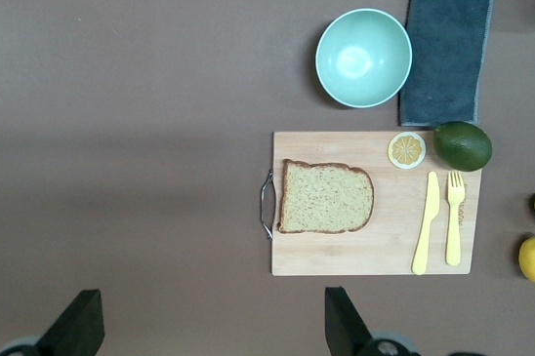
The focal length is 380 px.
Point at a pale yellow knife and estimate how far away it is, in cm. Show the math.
Location: (420, 259)
Edge pixels: (418, 275), (436, 177)
Size in the image = sqrt((436 - 418)**2 + (275 - 177)**2) = 100 px
Physical size ~ 16.5 cm
Depth = focal length * physical size / size in the image = 380 * 16.5 / 100 = 62.7 cm
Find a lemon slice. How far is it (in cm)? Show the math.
Location: (407, 147)
Edge pixels: (388, 150), (426, 150)
Size in the image = 426 - 388 = 38 px
Physical size ~ 5.9 cm
Depth = focal length * physical size / size in the image = 380 * 5.9 / 38 = 59.0 cm
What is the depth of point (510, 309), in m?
0.642
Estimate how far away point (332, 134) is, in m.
0.580
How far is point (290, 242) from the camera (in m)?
0.610
